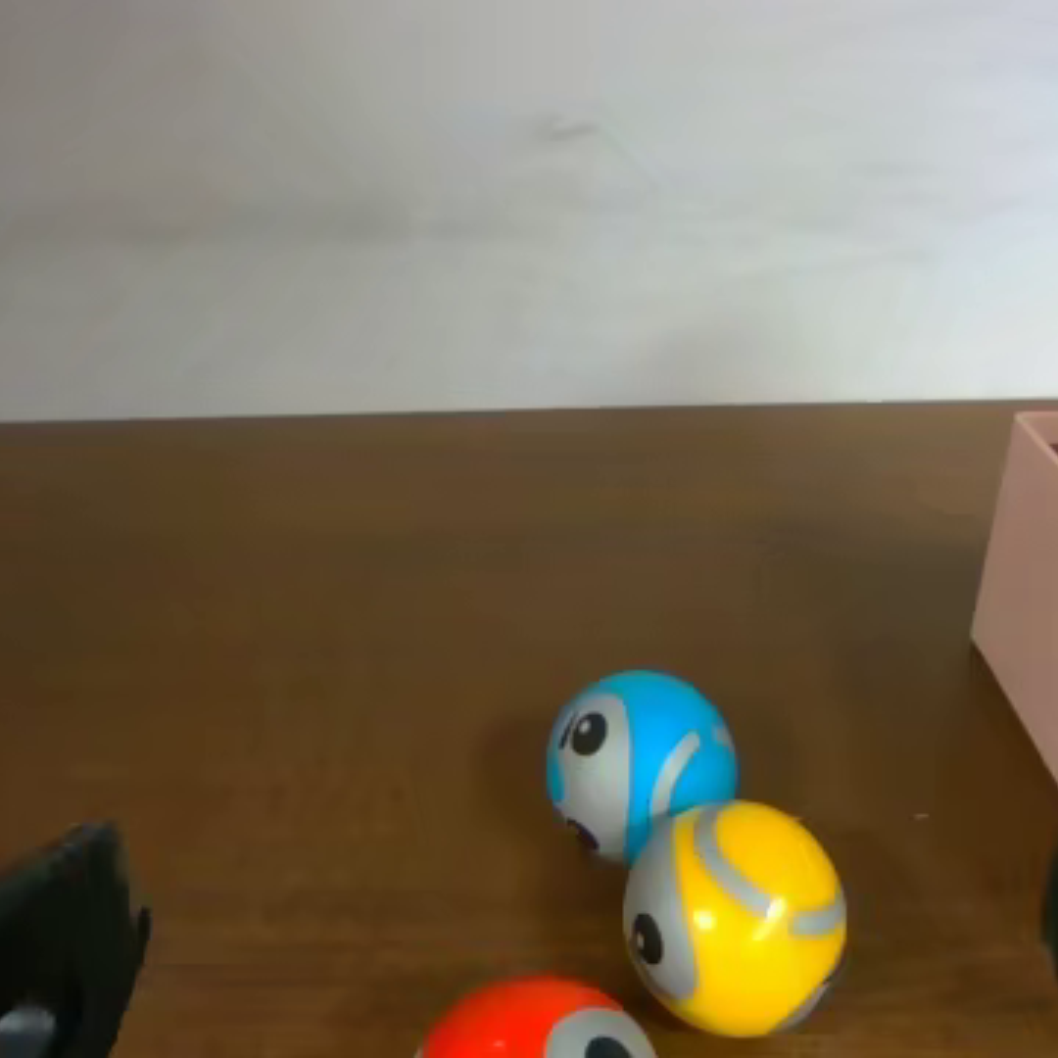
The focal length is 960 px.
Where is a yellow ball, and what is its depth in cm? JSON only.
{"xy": [733, 886], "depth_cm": 23.3}
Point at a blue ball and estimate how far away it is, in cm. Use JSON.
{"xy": [642, 753], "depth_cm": 27.7}
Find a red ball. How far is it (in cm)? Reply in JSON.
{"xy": [530, 1015], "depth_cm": 20.4}
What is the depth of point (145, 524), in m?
0.513
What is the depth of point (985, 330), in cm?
60.3
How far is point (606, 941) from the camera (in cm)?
28.3
